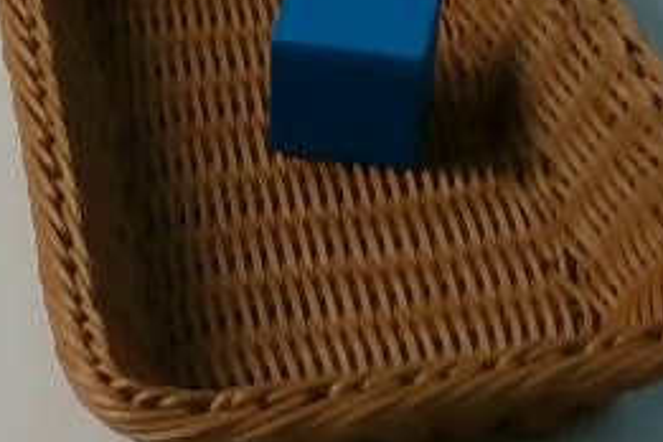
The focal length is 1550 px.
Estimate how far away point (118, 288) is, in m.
0.472
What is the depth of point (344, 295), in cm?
50.3
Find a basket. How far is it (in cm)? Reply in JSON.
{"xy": [636, 143], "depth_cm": 48.2}
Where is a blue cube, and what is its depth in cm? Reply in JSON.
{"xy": [359, 52], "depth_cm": 50.0}
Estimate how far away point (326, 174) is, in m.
0.539
